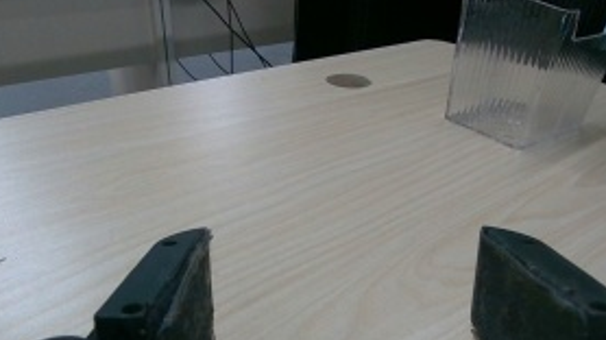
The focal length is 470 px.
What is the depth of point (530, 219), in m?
0.29
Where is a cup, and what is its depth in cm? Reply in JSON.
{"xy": [532, 46], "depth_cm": 33.8}
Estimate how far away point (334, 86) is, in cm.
48.7
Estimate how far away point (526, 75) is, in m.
0.35
